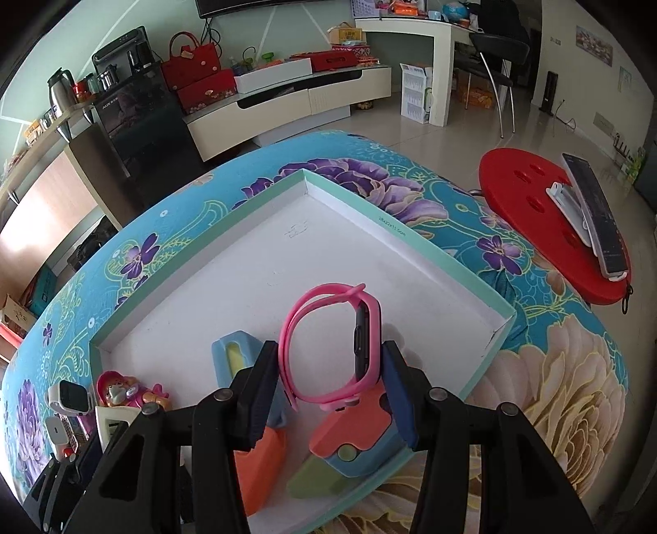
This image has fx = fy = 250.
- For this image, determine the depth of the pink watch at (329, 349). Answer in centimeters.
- 16.8 centimeters.
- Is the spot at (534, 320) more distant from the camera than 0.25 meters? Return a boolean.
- False
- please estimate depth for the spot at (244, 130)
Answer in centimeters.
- 104.9 centimeters.
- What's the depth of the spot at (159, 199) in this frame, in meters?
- 0.992 meters.
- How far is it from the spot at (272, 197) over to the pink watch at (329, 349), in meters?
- 0.158 meters.
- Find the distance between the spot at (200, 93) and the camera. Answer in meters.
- 0.889 meters.
